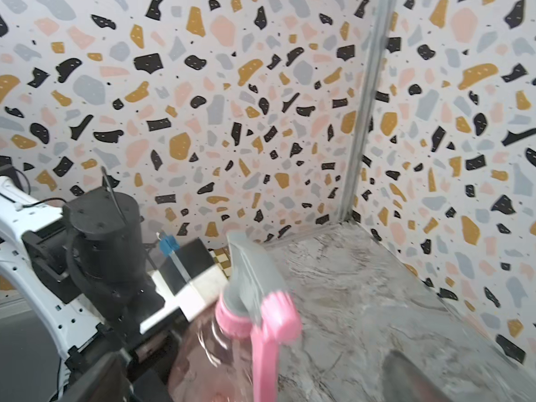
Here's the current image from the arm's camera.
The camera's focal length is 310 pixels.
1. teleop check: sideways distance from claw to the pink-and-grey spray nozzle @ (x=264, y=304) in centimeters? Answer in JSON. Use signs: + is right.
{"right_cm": 0.4}
